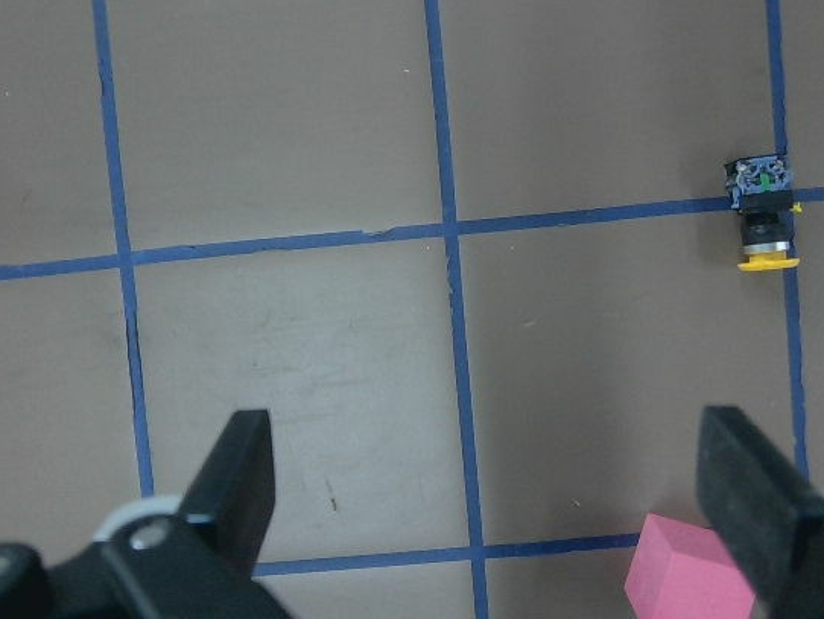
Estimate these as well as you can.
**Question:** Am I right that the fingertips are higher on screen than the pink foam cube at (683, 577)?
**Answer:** yes

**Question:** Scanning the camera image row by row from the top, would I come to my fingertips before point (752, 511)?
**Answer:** yes

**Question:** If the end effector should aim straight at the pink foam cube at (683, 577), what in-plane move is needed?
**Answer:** 0.145 m to the right, then 0.230 m down

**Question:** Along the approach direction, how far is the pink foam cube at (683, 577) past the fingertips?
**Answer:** 0.262 m

